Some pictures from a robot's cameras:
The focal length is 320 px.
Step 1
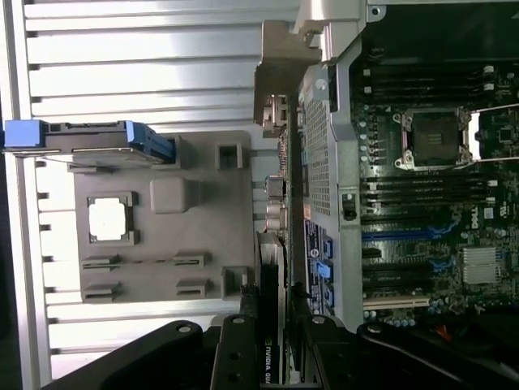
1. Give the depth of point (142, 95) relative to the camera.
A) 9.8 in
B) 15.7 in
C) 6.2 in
B) 15.7 in
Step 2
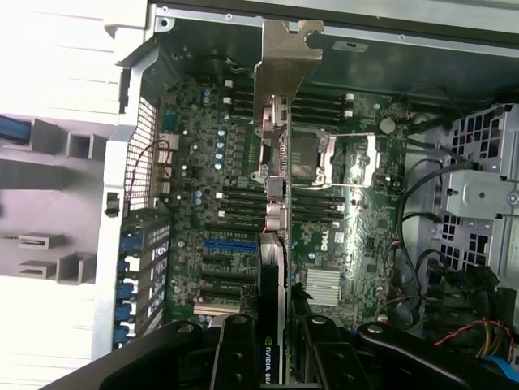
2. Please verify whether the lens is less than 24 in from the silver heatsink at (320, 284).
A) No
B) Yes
B) Yes
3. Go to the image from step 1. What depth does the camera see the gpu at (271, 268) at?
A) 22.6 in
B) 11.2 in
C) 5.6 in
C) 5.6 in
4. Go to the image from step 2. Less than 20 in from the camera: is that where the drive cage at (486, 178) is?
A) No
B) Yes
B) Yes
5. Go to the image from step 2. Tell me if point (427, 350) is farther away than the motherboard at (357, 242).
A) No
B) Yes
A) No
